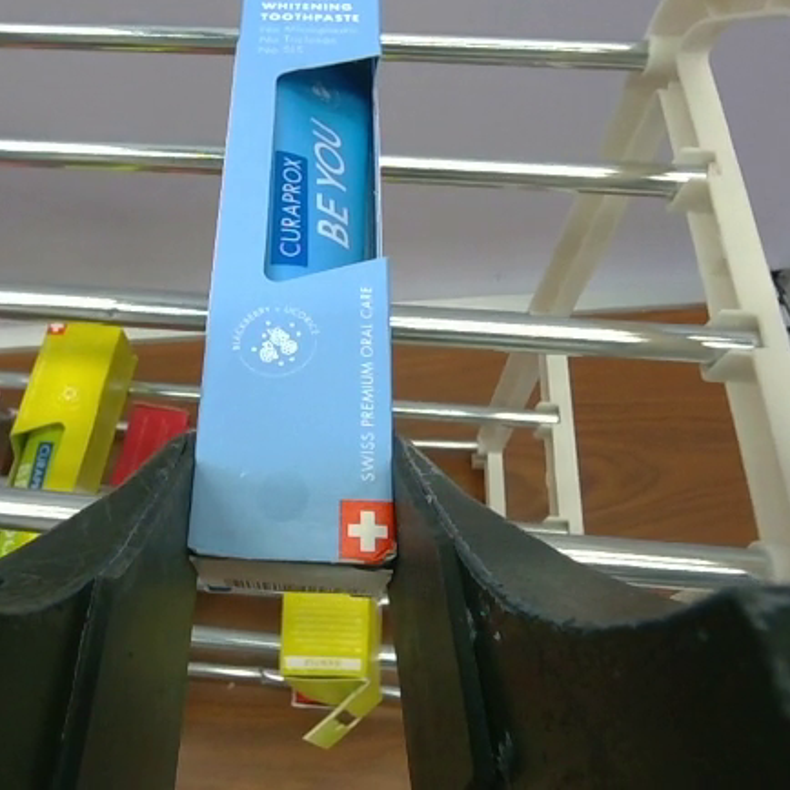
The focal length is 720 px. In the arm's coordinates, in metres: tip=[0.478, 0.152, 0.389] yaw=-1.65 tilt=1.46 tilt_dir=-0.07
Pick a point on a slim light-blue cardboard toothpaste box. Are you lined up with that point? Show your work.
Slim light-blue cardboard toothpaste box: at (293, 448)
Spot straight below the gripper: (291, 450)
Offset right in the picture ≈ 0.002 m
Offset up in the picture ≈ -0.008 m
Picture right, in the arm's axes = (cos(yaw), sin(yaw)) = (cos(-1.65), sin(-1.65)) = (-0.079, -0.997)
Picture up, in the arm's axes = (-sin(yaw), cos(yaw)) = (0.997, -0.079)
Move = offset right × picture right + offset up × picture up = 0.002 × (-0.079, -0.997) + (-0.008) × (0.997, -0.079) = (-0.008, -0.001) m
Target = tip + move = (0.478, 0.152) + (-0.008, -0.001) = (0.470, 0.151) m
Length of the move = √((-0.008)² + (-0.001)²) = 0.008 m
Lined up (within 0.02 m)? 0.008 < 0.02, so yes
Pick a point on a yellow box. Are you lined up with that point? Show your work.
Yellow box: at (84, 370)
Spot straight below the gripper: (291, 450)
Offset right in the picture ≈ -0.102 m
Offset up in the picture ≈ 0.109 m
Picture right, in the arm's axes = (cos(yaw), sin(yaw)) = (cos(-1.65), sin(-1.65)) = (-0.079, -0.997)
Picture up, in the arm's axes = (-sin(yaw), cos(yaw)) = (0.997, -0.079)
Move = offset right × picture right + offset up × picture up = -0.102 × (-0.079, -0.997) + 0.109 × (0.997, -0.079) = (0.117, 0.093) m
Target = tip + move = (0.478, 0.152) + (0.117, 0.093) = (0.595, 0.245) m
Length of the move = √(0.117² + 0.093²) = 0.149 m
Lined up (within 0.02 m)? 0.149 ≥ 0.02, so no
